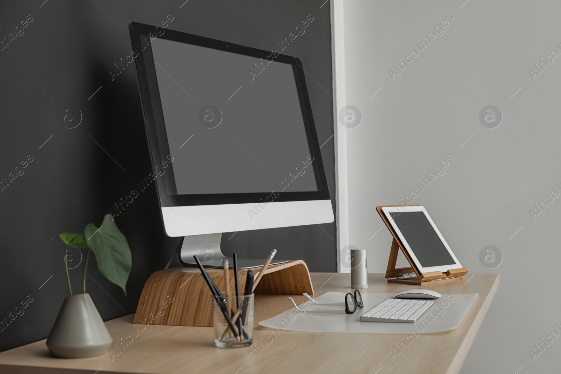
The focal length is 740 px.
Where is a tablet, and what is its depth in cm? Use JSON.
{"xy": [421, 238], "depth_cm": 196.0}
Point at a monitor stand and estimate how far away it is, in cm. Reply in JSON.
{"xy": [214, 253], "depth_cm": 156.0}
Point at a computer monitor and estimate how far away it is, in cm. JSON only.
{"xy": [228, 140], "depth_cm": 152.0}
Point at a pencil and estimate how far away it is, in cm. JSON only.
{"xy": [255, 285], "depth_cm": 133.2}
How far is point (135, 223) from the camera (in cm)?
156.1
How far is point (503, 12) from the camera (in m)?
2.412
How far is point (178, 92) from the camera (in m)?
1.444
